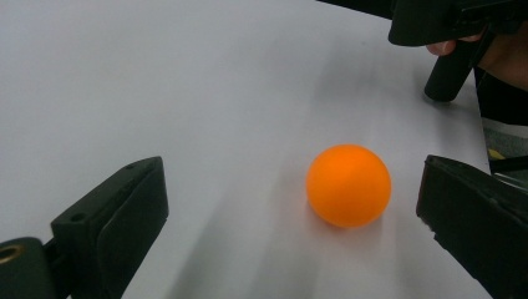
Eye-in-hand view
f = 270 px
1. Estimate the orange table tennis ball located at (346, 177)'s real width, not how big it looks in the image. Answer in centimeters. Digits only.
3.8
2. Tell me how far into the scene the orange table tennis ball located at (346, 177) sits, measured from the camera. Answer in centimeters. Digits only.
11.6
